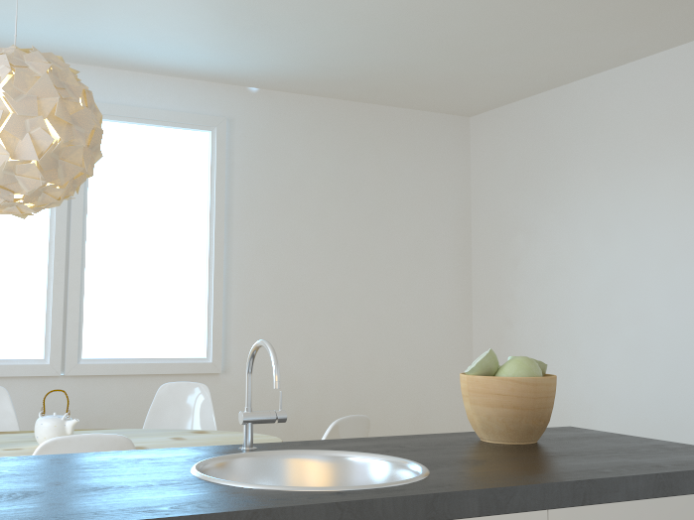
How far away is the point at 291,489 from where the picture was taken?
1.31 metres

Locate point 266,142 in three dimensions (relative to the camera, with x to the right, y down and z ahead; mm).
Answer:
(-516, -755, 5594)

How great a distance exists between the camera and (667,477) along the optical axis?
154 cm

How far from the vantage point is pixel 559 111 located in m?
5.57

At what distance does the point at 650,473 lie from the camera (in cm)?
152

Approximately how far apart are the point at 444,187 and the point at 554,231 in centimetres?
96

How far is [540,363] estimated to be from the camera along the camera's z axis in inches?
76.2

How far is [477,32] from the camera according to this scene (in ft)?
14.8

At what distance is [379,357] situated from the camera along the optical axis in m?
5.90

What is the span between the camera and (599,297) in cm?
522

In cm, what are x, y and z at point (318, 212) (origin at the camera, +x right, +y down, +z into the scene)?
(-19, -31, 574)

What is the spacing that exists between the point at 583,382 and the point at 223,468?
407 centimetres

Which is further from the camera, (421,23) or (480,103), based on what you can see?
(480,103)

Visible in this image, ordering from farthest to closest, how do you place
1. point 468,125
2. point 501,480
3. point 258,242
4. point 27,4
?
point 468,125
point 258,242
point 27,4
point 501,480

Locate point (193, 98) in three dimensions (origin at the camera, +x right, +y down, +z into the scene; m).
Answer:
(-0.95, -1.00, 5.37)

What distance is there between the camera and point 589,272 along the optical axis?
5300mm

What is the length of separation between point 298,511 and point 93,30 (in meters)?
3.80

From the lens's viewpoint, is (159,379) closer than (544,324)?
Yes

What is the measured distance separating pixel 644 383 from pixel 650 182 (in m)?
1.10

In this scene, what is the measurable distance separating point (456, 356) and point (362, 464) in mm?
4592

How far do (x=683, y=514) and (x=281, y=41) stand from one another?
3612 mm

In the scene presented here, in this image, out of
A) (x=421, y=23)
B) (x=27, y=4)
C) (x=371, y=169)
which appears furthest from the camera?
(x=371, y=169)

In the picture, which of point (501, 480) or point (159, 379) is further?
point (159, 379)
